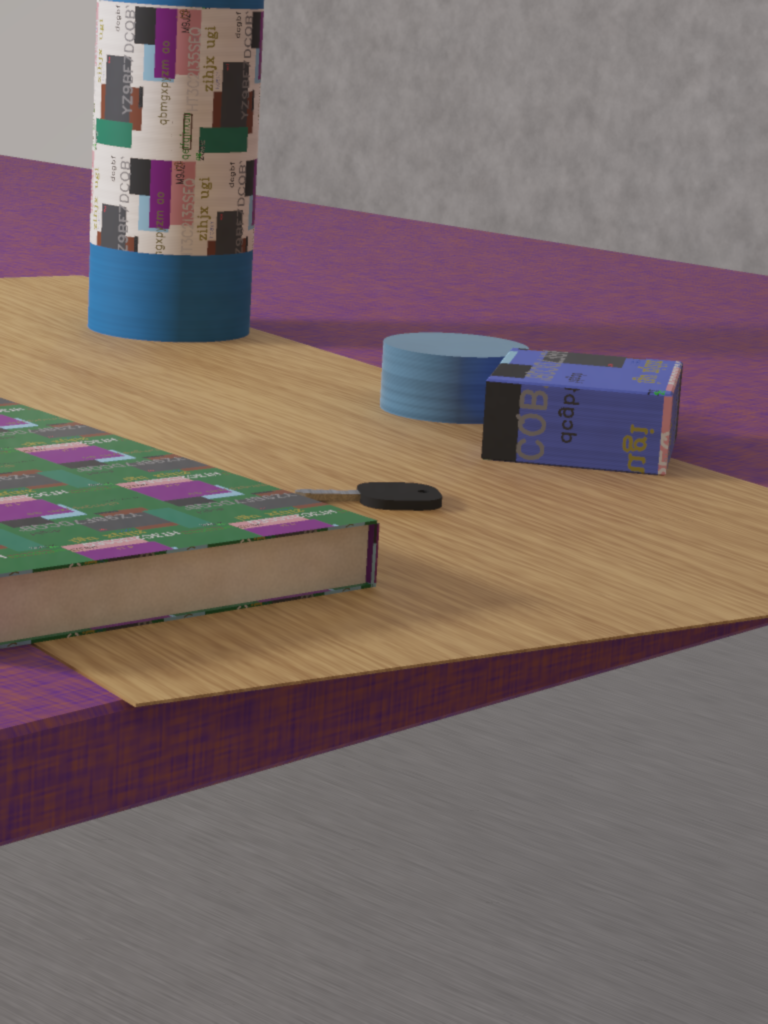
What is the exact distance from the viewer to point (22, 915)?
2304 mm

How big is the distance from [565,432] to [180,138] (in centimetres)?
29.2

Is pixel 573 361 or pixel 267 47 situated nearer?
pixel 573 361

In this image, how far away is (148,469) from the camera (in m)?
0.755

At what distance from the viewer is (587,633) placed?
26.58 inches

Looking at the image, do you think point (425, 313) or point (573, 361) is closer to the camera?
point (573, 361)

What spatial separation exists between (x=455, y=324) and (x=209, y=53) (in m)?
0.207

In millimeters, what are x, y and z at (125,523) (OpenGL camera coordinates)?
(-72, -3, -685)

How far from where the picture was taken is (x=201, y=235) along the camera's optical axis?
3.624 feet

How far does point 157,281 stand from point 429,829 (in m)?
1.555

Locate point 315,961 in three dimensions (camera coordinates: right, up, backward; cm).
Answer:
(-6.3, -41.2, -223.9)

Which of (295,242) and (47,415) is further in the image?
(295,242)

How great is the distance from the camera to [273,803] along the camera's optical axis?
2.641 metres

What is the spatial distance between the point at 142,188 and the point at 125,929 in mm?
1310

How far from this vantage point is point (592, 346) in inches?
46.28

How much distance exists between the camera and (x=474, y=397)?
96.0 centimetres

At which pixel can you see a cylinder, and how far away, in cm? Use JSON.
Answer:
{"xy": [439, 375], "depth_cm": 95.8}

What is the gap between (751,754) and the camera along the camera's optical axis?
9.504 ft
